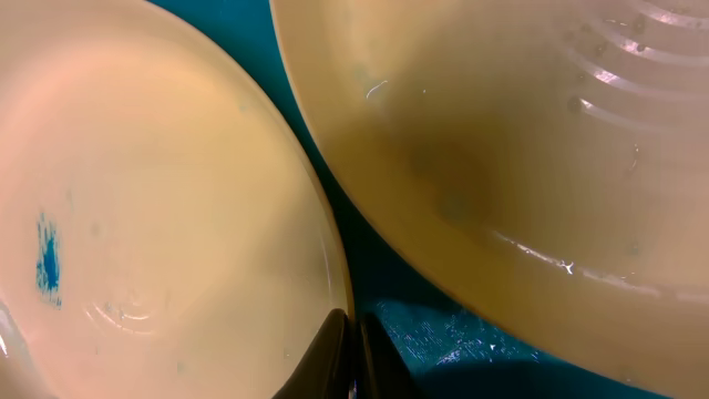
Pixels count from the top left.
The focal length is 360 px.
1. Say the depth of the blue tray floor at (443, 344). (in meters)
It's about 0.105 meters away.
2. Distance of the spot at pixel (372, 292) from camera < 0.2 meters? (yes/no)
yes
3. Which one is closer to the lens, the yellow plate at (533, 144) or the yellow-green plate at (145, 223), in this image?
Closer: the yellow plate
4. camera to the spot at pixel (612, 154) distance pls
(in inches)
It's about 3.3 inches away.
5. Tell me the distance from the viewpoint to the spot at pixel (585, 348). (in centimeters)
I'd estimate 7.8 centimeters.
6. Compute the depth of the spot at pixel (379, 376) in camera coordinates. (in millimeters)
Around 60 millimeters.
